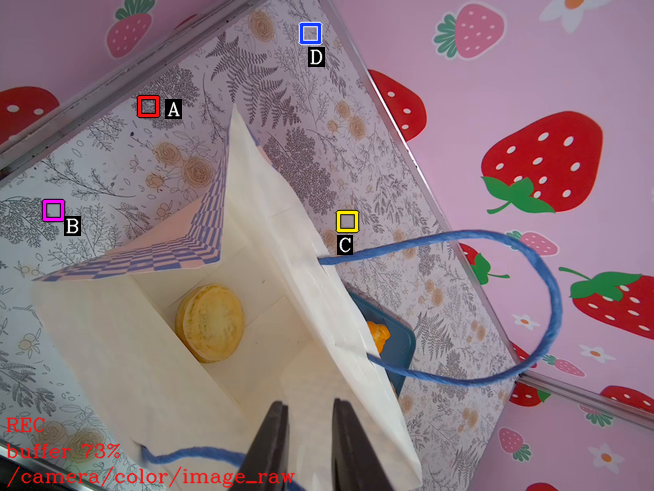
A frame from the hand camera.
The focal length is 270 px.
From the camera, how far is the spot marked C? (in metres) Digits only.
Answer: 0.510
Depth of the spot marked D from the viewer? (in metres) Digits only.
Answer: 0.469
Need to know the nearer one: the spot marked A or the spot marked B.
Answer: spot marked B
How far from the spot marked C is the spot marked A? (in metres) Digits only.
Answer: 0.338
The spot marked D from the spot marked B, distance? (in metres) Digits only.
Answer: 0.442
